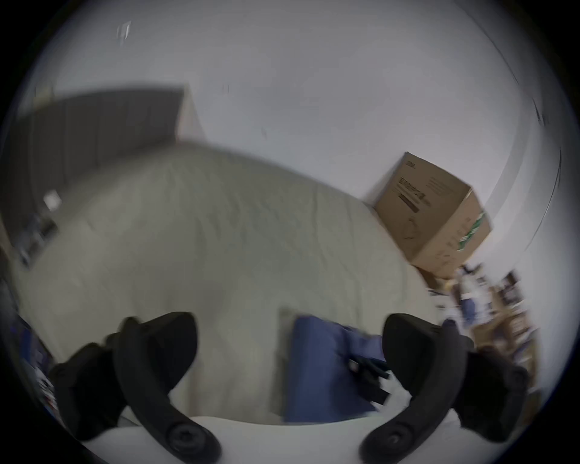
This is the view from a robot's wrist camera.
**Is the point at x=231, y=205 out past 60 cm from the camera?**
Nope

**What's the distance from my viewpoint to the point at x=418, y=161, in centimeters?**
Roughly 82.8 cm.

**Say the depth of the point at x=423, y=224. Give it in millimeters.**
It's about 706 mm away.

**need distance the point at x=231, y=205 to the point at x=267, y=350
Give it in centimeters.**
Around 36.1 cm.

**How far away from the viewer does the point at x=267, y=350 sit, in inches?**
That's 8.9 in.

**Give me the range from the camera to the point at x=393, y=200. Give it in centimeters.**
Estimated at 98.5 cm.

